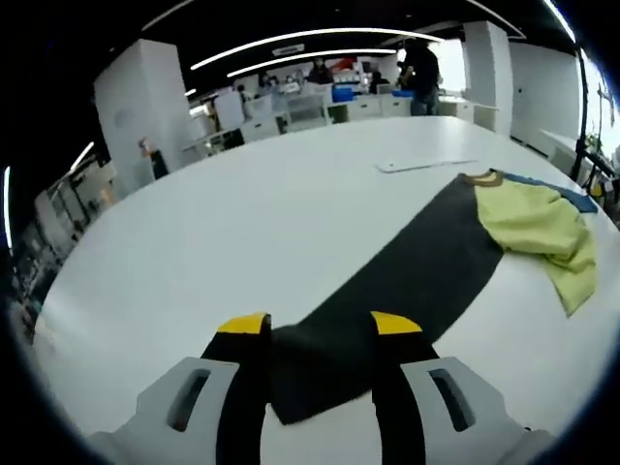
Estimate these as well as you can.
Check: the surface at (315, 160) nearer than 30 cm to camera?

no

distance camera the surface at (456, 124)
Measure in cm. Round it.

72 cm

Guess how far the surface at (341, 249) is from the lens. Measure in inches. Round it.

10 in

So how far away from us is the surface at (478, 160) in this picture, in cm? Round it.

40 cm

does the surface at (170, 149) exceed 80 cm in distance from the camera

yes

